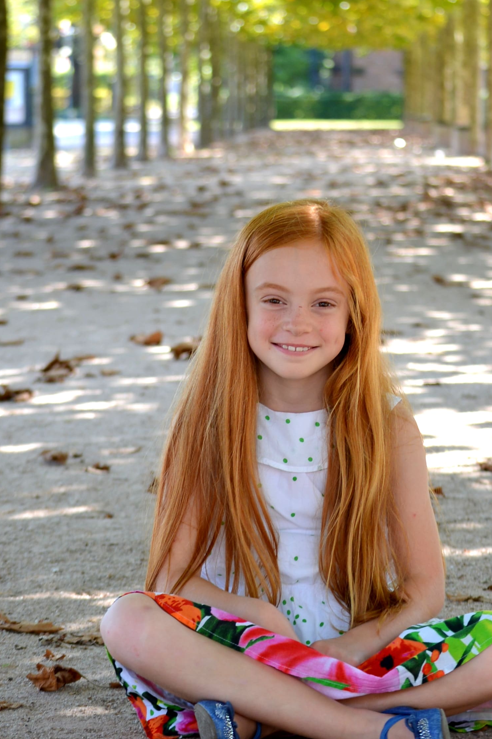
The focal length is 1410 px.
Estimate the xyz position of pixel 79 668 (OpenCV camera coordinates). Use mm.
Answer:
(-450, 809, 3840)

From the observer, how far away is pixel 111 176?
86.4ft

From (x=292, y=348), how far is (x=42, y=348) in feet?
19.0

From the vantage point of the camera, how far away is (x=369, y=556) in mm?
3370

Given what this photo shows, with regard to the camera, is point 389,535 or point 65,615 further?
point 65,615

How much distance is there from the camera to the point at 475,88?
35.2m

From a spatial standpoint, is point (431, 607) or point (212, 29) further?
point (212, 29)

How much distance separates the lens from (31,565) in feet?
15.4

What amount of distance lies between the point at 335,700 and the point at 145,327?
658cm

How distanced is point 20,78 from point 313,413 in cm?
4261

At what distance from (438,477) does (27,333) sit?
4502 millimetres

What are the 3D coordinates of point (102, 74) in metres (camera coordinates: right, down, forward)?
(-7.53, -15.44, 74.17)

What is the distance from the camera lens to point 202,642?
3222mm

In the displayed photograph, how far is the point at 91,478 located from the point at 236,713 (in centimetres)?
269

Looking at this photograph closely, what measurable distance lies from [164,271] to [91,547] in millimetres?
7967

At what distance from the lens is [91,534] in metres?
5.05

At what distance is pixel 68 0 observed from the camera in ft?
116

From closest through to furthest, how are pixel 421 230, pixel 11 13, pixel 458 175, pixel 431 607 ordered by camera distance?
pixel 431 607
pixel 421 230
pixel 458 175
pixel 11 13

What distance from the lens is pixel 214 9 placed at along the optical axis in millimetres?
45948

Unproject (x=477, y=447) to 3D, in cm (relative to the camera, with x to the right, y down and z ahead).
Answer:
(103, 35, 623)

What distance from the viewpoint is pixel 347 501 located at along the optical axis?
3354 millimetres

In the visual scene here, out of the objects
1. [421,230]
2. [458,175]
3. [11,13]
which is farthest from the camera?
[11,13]

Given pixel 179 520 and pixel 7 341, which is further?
pixel 7 341
